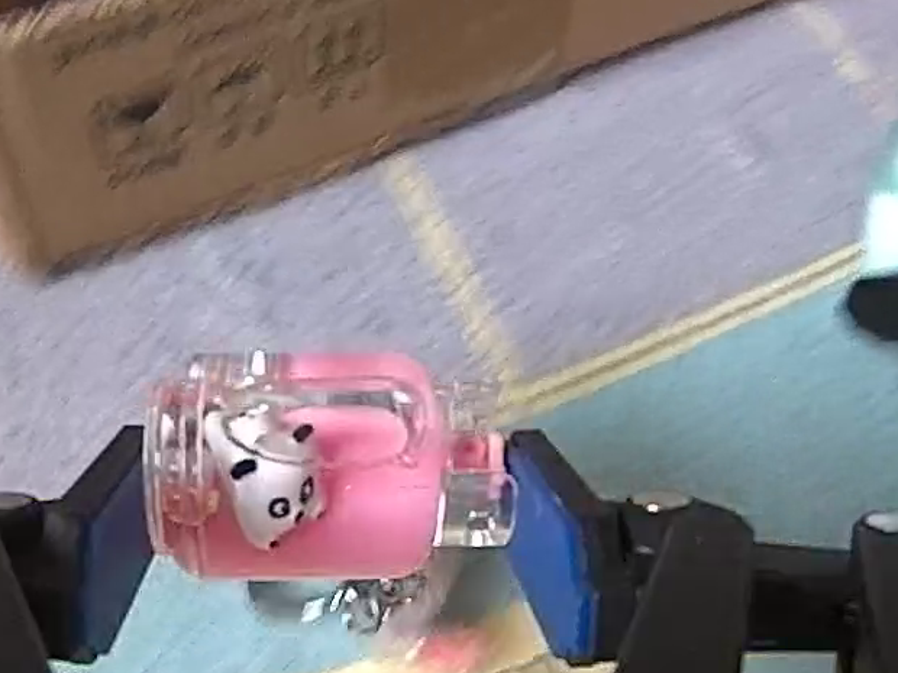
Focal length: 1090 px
<question>If this photo were cut into a left photo and a right photo, which one, left or right, would the panda charm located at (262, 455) mostly be missing from?</question>
<answer>right</answer>
<question>Which side of the photo is the panda charm not on, left or right?</question>
<answer>right</answer>
